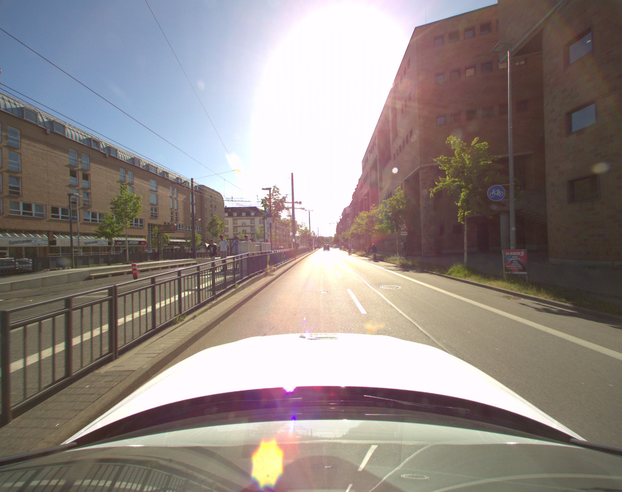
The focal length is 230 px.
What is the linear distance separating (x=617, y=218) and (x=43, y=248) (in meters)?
51.4

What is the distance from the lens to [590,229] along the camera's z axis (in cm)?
1074

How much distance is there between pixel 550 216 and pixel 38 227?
49693 millimetres

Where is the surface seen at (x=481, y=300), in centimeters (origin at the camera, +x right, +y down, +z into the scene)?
(465, 153, 651)

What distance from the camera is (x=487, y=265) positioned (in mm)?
13883

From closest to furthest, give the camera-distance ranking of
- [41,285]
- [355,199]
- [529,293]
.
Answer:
[529,293]
[41,285]
[355,199]

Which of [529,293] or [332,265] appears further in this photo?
[332,265]

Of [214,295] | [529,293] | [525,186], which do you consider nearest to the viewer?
[214,295]

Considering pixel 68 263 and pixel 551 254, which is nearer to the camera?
pixel 551 254

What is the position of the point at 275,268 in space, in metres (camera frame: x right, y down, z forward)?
(-2.24, 1.33, 13.11)

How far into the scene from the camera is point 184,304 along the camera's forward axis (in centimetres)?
547

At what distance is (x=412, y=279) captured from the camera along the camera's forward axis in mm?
10559

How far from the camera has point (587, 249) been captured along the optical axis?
10854mm

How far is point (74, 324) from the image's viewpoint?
8.13 ft

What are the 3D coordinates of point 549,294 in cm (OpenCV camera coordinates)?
(668, 141, 665)

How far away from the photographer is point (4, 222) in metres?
25.7

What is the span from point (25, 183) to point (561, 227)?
49.9 metres

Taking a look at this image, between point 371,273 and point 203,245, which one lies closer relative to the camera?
point 371,273

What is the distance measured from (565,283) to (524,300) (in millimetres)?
3008

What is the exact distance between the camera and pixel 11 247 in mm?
25897

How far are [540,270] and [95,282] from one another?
21.8 m

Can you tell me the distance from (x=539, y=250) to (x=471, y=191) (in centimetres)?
1360

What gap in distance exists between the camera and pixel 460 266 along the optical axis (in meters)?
11.3
